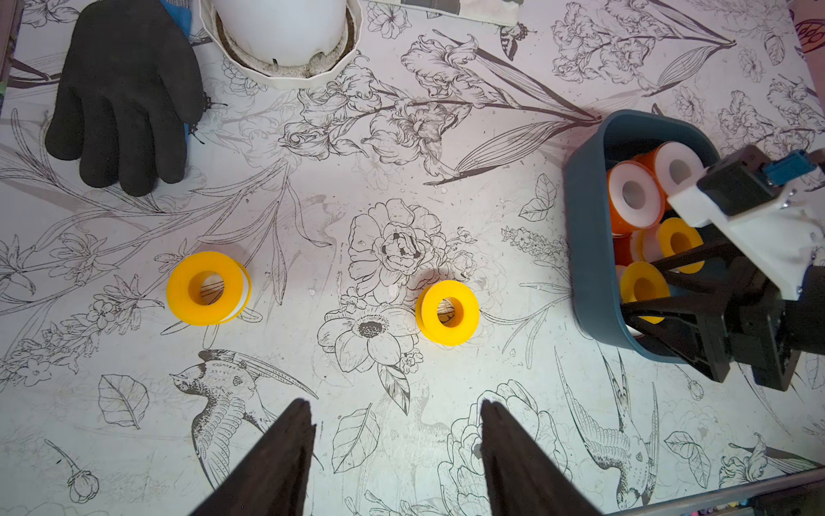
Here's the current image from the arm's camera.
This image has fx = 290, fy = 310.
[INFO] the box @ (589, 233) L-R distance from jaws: right 20.1 cm
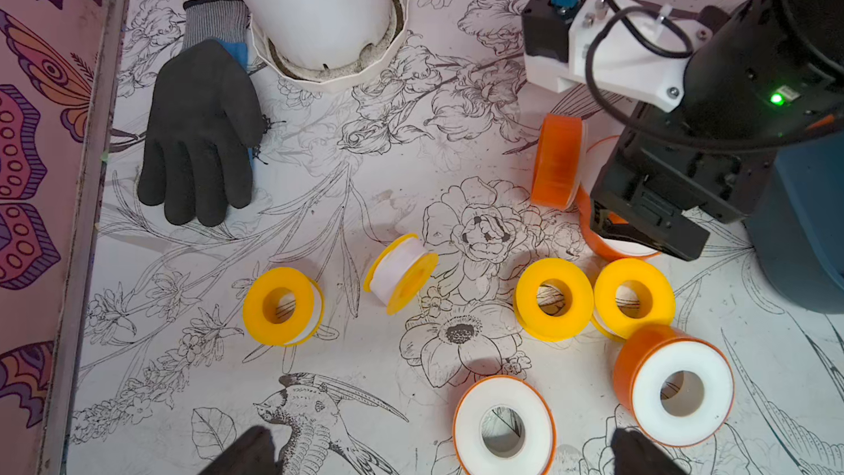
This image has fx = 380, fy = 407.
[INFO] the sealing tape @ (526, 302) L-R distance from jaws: right 6.2 cm
